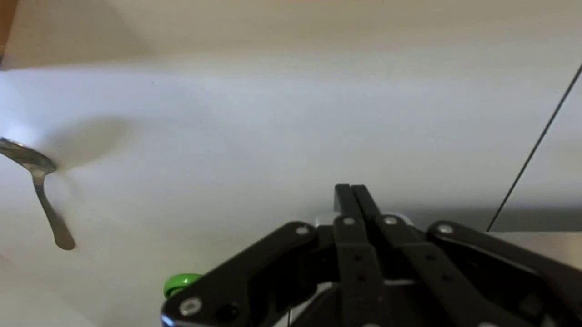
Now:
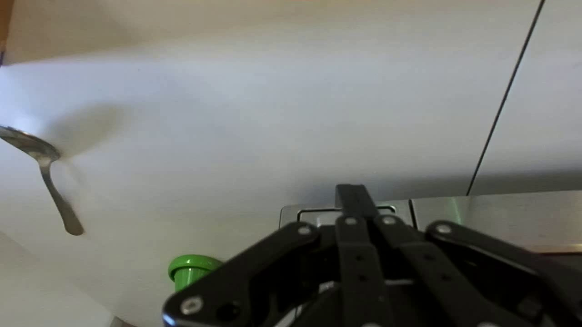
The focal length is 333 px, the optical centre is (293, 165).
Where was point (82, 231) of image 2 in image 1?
[73, 246]
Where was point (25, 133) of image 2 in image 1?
[19, 145]
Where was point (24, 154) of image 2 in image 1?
[17, 165]
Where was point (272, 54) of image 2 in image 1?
[299, 74]
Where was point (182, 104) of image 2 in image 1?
[195, 121]
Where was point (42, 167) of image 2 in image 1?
[36, 179]
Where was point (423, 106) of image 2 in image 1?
[456, 136]
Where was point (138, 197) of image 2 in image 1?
[138, 214]
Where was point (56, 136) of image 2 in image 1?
[53, 148]
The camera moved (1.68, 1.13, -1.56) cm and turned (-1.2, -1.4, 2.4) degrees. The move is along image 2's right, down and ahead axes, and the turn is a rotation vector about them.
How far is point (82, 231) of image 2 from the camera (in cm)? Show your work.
Match in image 1: (73, 246)
Lens distortion: small
With the camera's turn undone = (73, 246) rotated by (1.2, 1.4, -2.4) degrees = (89, 246)
Parallax in y = 246 − 231 = 15 px
Pixels from centre = 246 − 165 = 81 px
Depth = (focal length × move down − pixels from centre × move ahead) / parallax = (333 × 1.13 − 81 × (-1.56)) / 15 = (376.29 − (-126.36)) / 15 = 502.65 / 15 = 33.5 cm
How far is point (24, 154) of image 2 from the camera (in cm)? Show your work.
Match in image 1: (17, 165)
Lens distortion: small
With the camera's turn undone = (17, 165) rotated by (1.2, 1.4, -2.4) degrees = (31, 169)
Parallax in y = 169 − 154 = 15 px
Pixels from centre = 169 − 165 = 4 px
Depth = (focal length × move down − pixels from centre × move ahead) / parallax = (333 × 1.13 − 4 × (-1.56)) / 15 = (376.29 − (-6.24)) / 15 = 382.53 / 15 = 25.5 cm
